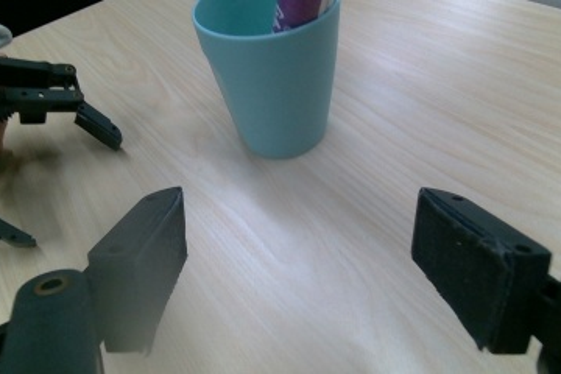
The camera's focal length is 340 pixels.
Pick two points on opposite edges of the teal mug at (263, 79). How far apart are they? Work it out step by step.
Physical span ≈ 7.4 cm
Opposite edges: (215, 79), (332, 79)
Span in the image = 332 − 215 = 117 px
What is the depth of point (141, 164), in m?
0.27
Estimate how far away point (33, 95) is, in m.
0.24
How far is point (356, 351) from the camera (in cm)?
16.9
